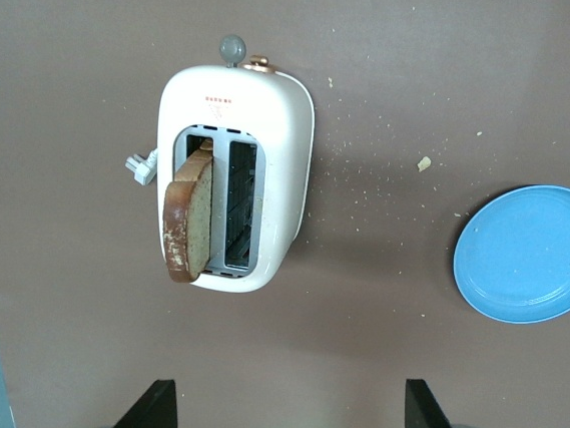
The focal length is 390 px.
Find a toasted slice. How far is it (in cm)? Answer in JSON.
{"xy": [187, 196], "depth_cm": 31.1}
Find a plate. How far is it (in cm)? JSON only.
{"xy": [532, 254], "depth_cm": 52.4}
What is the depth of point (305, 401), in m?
0.664
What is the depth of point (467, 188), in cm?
50.6
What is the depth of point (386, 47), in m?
0.457
